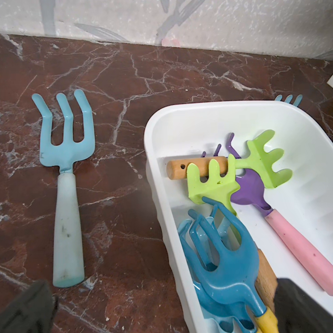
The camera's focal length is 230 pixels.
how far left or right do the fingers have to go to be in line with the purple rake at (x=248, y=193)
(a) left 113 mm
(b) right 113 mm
b
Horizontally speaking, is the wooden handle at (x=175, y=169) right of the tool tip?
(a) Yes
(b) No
a
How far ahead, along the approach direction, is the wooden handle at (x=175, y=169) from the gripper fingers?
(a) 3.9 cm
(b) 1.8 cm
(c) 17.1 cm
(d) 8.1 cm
c
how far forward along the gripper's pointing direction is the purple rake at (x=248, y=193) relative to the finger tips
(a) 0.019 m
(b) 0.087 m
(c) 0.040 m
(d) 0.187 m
d
